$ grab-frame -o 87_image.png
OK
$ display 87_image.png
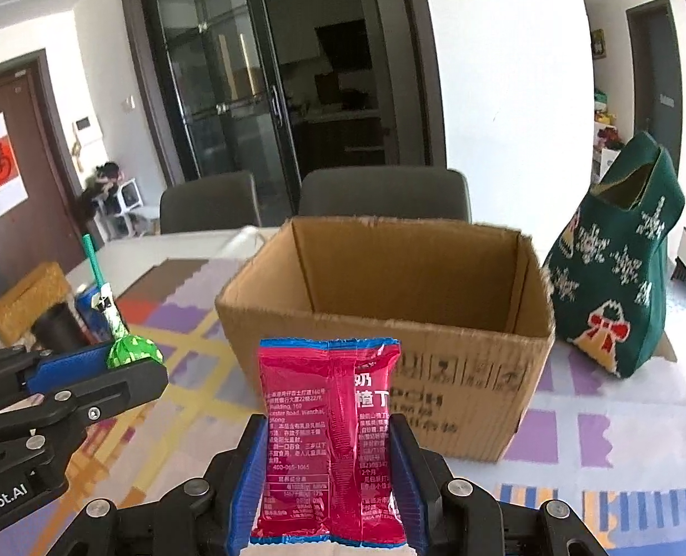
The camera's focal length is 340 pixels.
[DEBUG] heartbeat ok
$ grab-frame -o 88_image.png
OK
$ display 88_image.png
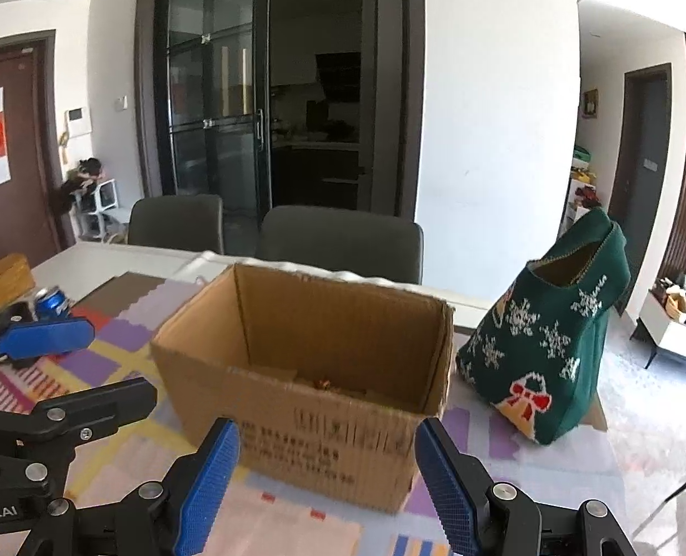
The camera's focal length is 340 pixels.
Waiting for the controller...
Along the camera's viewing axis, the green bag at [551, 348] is 30.1 centimetres out.
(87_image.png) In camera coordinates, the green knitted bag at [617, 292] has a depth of 26.6 centimetres.
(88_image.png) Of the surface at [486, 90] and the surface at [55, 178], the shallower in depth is the surface at [486, 90].
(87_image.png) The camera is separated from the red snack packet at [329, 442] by 9.8 centimetres.
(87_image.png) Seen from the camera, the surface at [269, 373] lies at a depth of 11.7 centimetres.
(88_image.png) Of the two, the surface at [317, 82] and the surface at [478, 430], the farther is the surface at [317, 82].
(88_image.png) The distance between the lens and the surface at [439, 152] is 124.2 centimetres.
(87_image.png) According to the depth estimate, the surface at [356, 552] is 19.8 centimetres from the camera.
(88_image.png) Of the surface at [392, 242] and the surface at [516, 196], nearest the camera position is the surface at [392, 242].
